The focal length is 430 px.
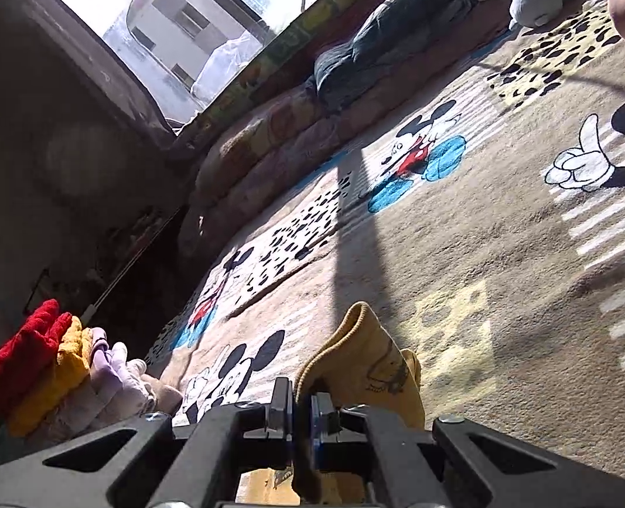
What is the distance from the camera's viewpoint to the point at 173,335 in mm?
1051

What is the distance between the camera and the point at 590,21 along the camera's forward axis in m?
0.53

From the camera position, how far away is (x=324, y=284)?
1.846 feet

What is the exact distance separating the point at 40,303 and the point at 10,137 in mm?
956

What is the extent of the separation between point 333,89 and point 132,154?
1116 mm

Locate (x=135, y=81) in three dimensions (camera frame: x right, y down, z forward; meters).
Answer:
(-0.762, -0.764, 1.693)

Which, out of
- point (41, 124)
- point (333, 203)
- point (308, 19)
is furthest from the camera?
point (41, 124)

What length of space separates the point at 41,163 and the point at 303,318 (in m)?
2.10

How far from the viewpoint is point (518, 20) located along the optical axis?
2.433ft

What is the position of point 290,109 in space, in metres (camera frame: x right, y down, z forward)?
(-0.067, -0.461, 1.342)

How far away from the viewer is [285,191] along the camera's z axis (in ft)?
4.33

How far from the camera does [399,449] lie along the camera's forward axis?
2.87 inches

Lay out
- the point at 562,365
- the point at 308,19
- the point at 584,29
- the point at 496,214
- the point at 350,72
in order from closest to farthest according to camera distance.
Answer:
the point at 562,365 → the point at 496,214 → the point at 584,29 → the point at 350,72 → the point at 308,19

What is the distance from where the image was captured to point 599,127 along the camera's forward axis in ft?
1.14

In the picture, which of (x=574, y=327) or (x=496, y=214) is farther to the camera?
(x=496, y=214)

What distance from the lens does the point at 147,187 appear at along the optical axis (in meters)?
1.96

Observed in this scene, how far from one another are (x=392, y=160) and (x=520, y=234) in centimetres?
46.6

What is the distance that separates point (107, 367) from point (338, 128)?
0.90m

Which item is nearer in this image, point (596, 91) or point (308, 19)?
point (596, 91)

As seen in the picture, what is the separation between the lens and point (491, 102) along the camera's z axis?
23.94 inches

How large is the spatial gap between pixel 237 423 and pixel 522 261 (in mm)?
294

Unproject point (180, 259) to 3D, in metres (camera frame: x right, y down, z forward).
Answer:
(-0.541, 0.020, 1.732)

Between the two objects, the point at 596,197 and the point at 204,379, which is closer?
the point at 596,197
